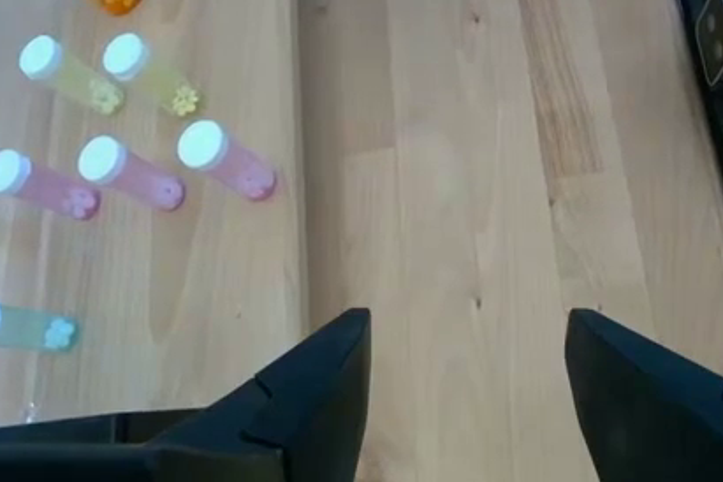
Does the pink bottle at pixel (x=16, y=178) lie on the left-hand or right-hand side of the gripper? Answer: Left.
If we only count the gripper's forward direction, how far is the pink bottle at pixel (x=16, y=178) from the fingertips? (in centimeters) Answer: 22.3 cm.
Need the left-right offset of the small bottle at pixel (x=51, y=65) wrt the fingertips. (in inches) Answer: 9.2 in left.
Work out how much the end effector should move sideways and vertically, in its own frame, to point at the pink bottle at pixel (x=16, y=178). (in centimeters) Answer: 24.2 cm left and 2.0 cm down.
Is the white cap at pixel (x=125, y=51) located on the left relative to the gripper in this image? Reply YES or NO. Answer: YES.
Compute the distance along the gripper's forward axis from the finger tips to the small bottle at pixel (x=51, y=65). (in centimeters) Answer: 26.5 cm.
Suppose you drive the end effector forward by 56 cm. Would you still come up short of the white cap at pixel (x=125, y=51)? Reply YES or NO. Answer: NO.
